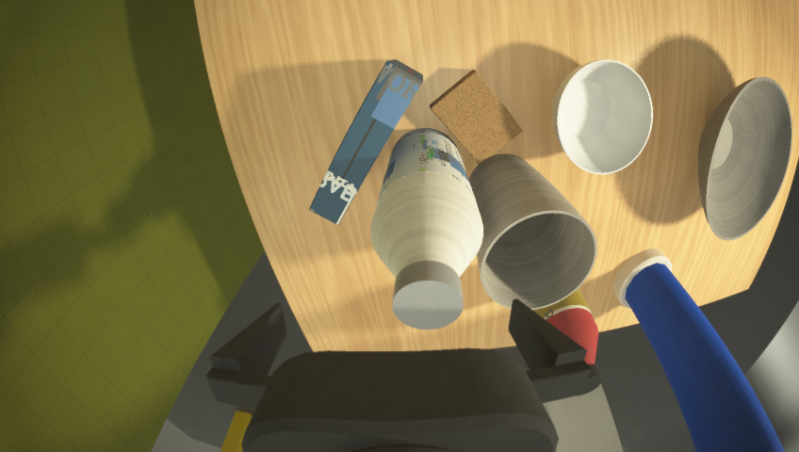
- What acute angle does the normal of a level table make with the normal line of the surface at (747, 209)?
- 56 deg.
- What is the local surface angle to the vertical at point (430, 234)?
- 28 deg.
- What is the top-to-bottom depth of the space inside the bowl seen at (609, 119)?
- 4.0 centimeters.
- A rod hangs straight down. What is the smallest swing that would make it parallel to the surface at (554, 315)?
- 0 deg.
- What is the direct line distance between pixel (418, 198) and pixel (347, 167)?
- 7.6 centimeters.
